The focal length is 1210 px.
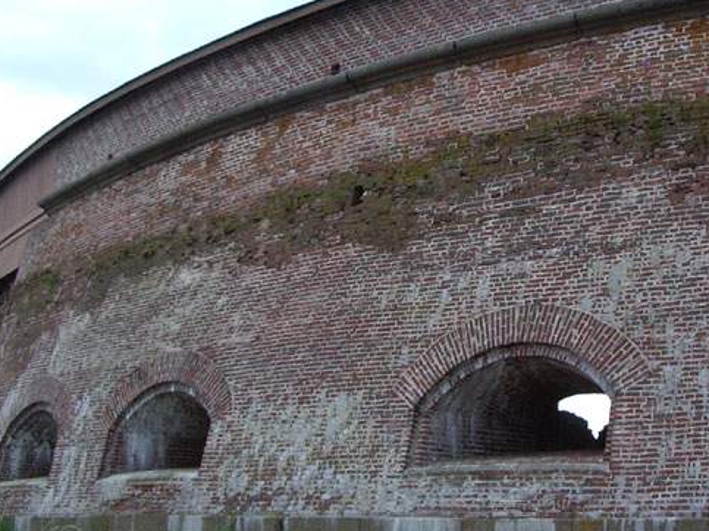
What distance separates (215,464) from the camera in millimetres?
12448

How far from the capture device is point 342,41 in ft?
44.7

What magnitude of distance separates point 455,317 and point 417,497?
1.67 m

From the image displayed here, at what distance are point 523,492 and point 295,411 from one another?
2819mm

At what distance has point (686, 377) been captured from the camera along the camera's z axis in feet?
31.7

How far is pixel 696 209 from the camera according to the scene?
10144 mm

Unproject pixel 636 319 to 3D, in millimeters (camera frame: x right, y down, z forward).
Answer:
(2366, 451, 10047)

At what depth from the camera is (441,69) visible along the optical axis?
1239 cm

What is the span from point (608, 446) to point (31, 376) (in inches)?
352

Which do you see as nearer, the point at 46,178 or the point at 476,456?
the point at 476,456

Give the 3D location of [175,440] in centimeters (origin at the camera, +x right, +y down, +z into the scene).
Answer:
(-208, 205, 1434)

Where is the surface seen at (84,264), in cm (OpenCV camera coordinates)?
(-357, -1, 1635)

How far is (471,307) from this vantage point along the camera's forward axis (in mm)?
11021

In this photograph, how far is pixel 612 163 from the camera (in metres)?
10.8

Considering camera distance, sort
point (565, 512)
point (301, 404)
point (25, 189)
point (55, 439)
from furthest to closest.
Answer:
point (25, 189)
point (55, 439)
point (301, 404)
point (565, 512)

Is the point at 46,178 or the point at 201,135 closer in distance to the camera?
the point at 201,135

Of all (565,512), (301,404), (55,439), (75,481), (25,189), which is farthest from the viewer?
(25,189)

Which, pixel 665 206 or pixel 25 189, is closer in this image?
pixel 665 206

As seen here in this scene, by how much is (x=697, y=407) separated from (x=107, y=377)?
752 centimetres

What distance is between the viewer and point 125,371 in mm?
14214

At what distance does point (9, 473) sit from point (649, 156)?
9.69 m

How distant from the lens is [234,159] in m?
14.4

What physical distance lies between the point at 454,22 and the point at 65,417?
22.0ft
